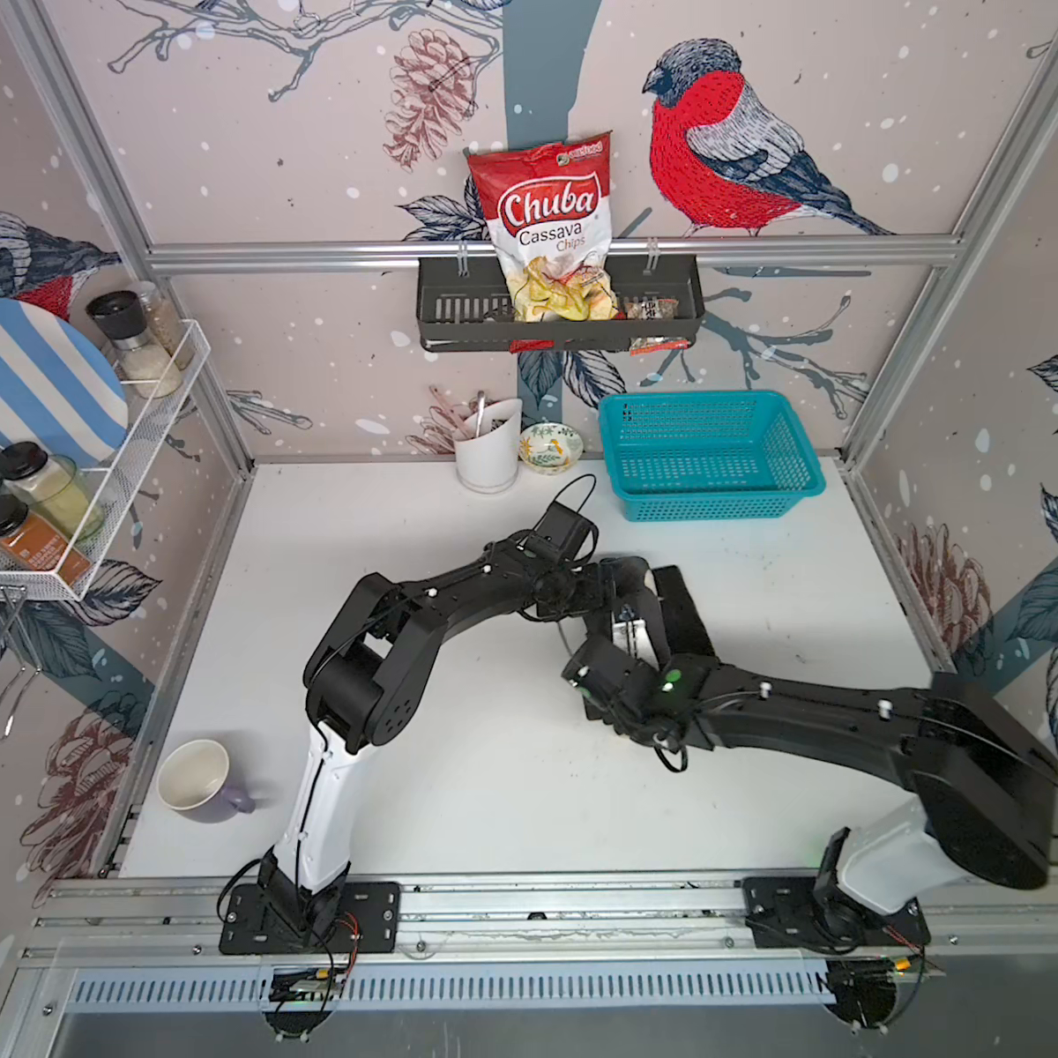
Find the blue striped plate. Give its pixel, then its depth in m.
(11, 372), 0.711 m
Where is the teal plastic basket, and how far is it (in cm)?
(670, 455), 123.7 cm
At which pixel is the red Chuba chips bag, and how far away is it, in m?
(546, 201), 0.807 m
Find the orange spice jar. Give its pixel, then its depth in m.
(22, 539), 0.616 m
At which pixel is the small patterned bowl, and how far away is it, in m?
(548, 447), 1.236 m
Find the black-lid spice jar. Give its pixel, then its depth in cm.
(119, 318), 79.9 cm
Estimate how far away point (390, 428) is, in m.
1.236
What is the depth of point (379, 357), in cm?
113.0
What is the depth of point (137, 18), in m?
0.740
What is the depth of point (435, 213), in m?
0.935
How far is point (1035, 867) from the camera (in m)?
0.426
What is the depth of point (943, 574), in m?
1.032
